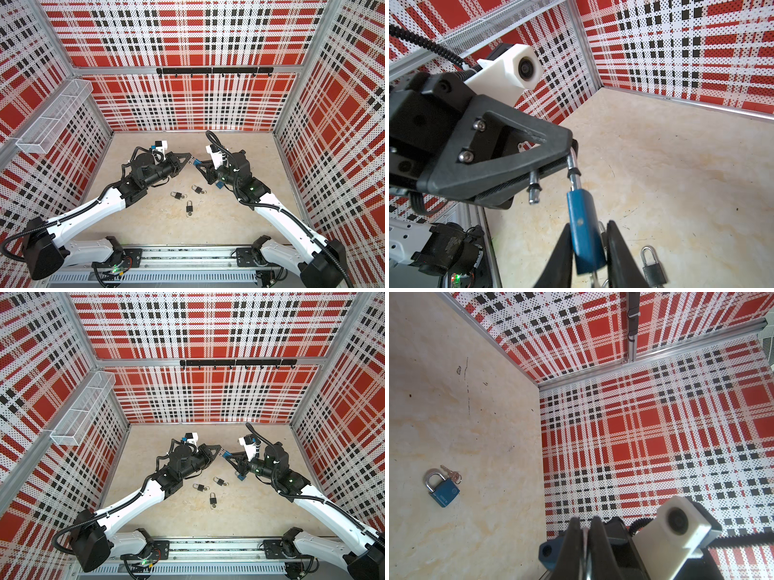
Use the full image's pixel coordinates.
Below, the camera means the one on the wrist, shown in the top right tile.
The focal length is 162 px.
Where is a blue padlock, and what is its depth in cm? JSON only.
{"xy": [580, 209], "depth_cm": 8.0}
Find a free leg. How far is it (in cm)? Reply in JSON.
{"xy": [534, 189], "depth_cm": 9.6}
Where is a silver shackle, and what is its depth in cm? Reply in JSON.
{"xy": [576, 182], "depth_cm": 8.8}
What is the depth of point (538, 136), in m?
0.107
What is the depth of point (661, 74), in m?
0.608
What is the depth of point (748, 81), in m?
0.437
